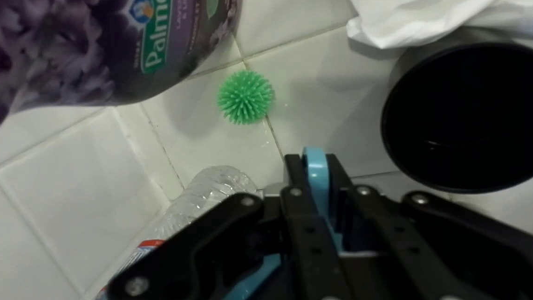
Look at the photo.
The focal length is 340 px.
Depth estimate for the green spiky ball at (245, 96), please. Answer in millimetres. Somewhere near 234 millimeters.
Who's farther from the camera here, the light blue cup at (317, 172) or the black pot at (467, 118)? The black pot, it's more distant.
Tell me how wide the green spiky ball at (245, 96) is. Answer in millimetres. 37 millimeters or so.
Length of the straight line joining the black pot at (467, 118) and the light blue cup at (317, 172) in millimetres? Somewhere around 116 millimeters.
